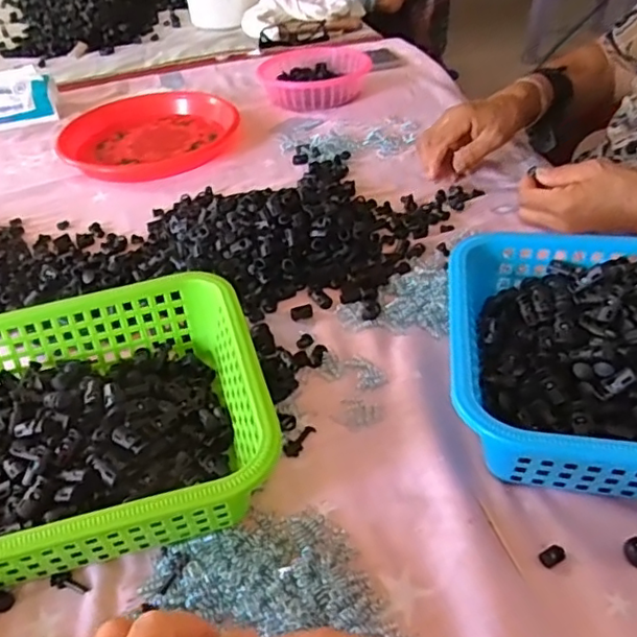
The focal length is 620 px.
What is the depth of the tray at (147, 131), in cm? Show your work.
Edges: (56, 153), (240, 120)
Actual size ≈ 26.6 cm
Size in pixels = √((240 - 56)² + (153 - 120)²) = 187 px
Depth = focal length · actual size / size in pixels = 620 · 26.6 / 187 = 88.2 cm
